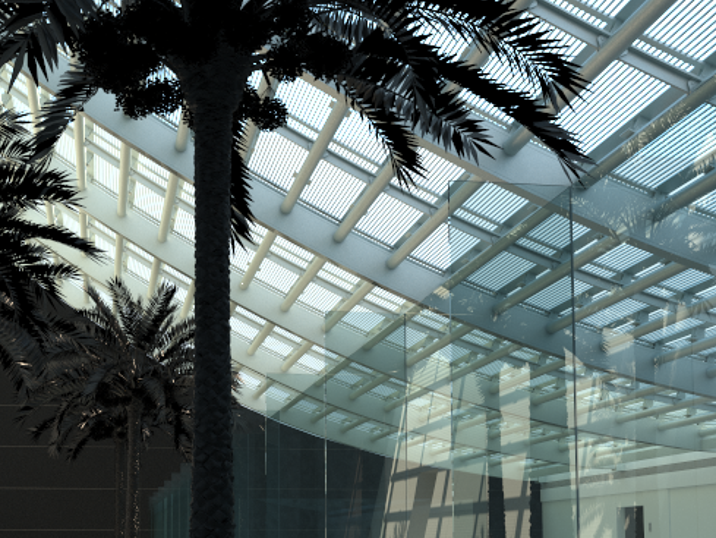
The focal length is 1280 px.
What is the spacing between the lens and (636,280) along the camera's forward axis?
14.9ft

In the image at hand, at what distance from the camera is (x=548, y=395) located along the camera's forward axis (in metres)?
5.03

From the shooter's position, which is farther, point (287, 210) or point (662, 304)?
point (287, 210)

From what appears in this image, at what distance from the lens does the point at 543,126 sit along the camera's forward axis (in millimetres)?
8930

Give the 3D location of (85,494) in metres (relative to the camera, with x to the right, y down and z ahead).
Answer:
(-8.06, 6.66, 37.12)

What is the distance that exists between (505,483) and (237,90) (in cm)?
441

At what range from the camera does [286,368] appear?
31944mm

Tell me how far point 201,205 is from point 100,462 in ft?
99.6

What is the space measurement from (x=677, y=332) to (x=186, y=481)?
17968mm

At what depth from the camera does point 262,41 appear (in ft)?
28.9

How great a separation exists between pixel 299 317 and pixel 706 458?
22725 mm

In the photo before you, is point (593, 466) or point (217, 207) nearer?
point (593, 466)

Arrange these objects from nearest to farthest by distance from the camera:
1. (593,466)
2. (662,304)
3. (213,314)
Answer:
1. (662,304)
2. (593,466)
3. (213,314)

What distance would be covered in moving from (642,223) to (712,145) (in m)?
0.54

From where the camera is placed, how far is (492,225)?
514 centimetres

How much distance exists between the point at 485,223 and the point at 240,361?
27.5 metres

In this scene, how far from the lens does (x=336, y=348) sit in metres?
7.82

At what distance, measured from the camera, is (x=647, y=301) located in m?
4.44

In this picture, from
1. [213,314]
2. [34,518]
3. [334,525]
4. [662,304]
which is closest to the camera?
[662,304]

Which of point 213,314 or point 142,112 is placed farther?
point 142,112

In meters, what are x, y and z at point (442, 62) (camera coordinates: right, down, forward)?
(0.56, -1.35, 8.70)

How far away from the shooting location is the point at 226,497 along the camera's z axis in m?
7.97

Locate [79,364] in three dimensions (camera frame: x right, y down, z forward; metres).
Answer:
(-5.82, 2.00, 26.50)
